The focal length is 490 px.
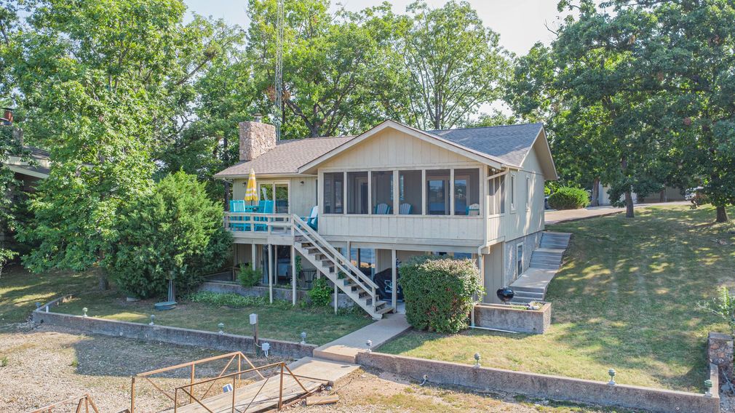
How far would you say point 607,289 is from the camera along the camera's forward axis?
629 inches

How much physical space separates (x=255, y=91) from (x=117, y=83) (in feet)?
34.8

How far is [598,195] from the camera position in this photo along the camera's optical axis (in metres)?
38.8

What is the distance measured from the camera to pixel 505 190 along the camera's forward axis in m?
15.7

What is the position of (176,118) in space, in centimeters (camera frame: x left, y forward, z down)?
(1031, 2655, -477)

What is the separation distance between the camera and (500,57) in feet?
117

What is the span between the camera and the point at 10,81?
22.9 m

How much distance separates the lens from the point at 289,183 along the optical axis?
19.1 metres

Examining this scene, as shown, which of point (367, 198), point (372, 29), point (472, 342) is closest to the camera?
point (472, 342)

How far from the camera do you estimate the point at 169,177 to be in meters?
17.3

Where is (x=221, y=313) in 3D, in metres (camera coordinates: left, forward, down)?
(4.67, 15.73, 3.41)

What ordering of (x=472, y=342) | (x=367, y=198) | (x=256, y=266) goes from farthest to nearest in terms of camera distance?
1. (x=256, y=266)
2. (x=367, y=198)
3. (x=472, y=342)

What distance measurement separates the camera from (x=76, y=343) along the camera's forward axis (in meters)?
13.5

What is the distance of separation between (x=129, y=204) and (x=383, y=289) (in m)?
9.25

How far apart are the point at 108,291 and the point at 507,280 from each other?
604 inches

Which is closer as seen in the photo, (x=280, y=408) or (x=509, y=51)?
(x=280, y=408)

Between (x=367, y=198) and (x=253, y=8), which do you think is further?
(x=253, y=8)

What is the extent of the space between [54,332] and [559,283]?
1604cm

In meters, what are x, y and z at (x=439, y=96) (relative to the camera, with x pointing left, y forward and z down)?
(-5.46, 37.06, -8.31)

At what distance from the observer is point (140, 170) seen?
18.3 m

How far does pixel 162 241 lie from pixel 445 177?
9.56m

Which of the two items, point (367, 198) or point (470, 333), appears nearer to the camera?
point (470, 333)

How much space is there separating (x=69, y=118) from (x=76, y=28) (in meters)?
5.59
